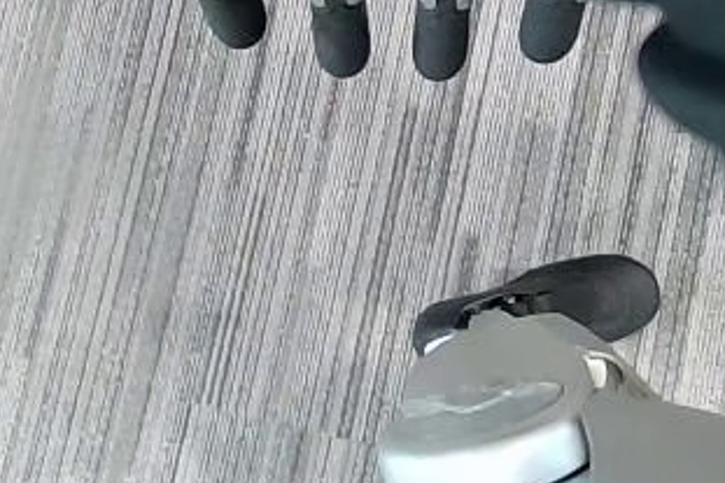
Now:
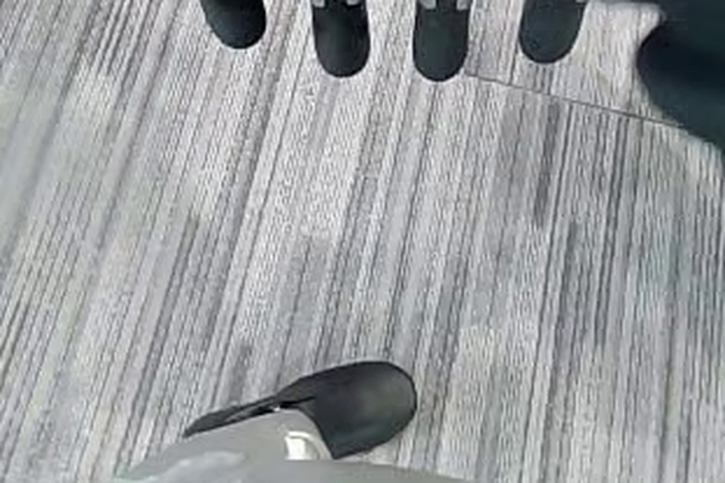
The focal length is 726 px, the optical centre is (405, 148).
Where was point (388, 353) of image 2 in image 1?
[624, 246]
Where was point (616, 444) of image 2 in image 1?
out of view
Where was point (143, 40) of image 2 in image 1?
out of view
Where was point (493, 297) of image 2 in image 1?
out of view
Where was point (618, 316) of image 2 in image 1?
out of view
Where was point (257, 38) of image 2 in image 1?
on the gripper
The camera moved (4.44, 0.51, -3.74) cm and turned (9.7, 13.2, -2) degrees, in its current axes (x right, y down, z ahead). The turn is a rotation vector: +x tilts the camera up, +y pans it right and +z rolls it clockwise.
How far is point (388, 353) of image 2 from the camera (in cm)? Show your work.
Same point in image 1: (624, 246)
Lens distortion: small
Corrected for the turn = (624, 246) rotated by (-9.7, -13.2, 2) degrees = (449, 374)
Parallax in x = 449 - 388 = 61 px
Pixels from centre = 449 - 405 = 44 px
Depth = (focal length · move right - pixels from centre · move ahead) / parallax = (726 · 4.44 - 44 · (-3.74)) / 61 = (3223.44 - (-164.56)) / 61 = 3388 / 61 = 55.5 cm
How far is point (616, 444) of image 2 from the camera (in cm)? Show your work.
Same point in image 1: out of view, so can't triangulate
Depth by eye ≈ 58.4 cm
